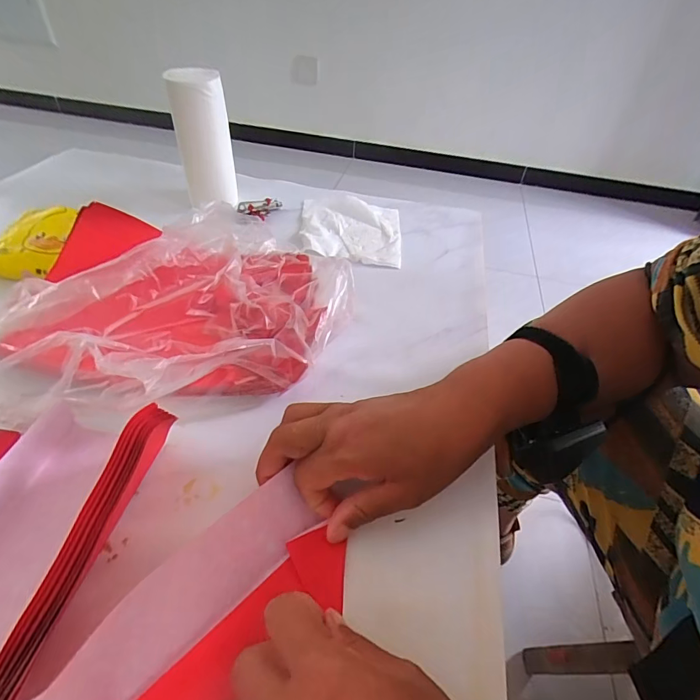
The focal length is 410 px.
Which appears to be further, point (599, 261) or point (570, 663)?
point (599, 261)

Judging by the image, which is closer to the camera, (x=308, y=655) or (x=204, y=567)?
(x=308, y=655)

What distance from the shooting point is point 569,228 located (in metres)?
1.309

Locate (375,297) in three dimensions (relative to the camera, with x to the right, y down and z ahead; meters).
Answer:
(0.028, -0.057, 0.445)

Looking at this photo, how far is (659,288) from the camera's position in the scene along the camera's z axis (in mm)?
303

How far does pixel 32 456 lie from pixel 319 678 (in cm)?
23.1

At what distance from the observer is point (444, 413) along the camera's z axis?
25.5cm

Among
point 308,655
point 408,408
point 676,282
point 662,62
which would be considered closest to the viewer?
point 308,655

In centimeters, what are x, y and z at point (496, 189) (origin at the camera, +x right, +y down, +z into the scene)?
(46.8, -51.4, 130.8)

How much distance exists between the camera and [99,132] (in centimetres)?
131.4

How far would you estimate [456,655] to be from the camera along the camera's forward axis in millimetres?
234

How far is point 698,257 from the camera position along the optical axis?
27.5 cm

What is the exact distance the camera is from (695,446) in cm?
34.6

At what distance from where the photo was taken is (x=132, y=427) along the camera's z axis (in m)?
0.252

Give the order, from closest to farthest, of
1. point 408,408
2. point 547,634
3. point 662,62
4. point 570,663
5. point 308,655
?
point 308,655 < point 408,408 < point 570,663 < point 547,634 < point 662,62

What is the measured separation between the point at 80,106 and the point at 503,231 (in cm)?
134.4

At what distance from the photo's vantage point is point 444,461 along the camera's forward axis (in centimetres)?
24.8

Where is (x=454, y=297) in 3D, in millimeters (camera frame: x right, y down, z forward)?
(116, -59, 456)

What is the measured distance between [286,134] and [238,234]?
95.9 cm

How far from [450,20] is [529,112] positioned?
54.6cm

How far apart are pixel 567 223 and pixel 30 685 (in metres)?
1.514

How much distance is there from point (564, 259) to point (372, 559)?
1.300 meters

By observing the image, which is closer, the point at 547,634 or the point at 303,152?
the point at 547,634
